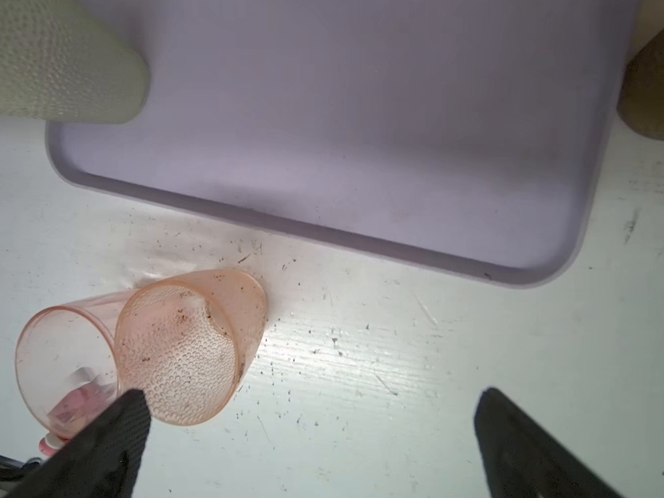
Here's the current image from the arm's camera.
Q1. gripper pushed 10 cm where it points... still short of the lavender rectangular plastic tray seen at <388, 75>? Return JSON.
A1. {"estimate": true}

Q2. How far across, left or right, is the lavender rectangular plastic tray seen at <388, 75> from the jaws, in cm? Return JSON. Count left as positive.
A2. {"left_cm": -5.2}

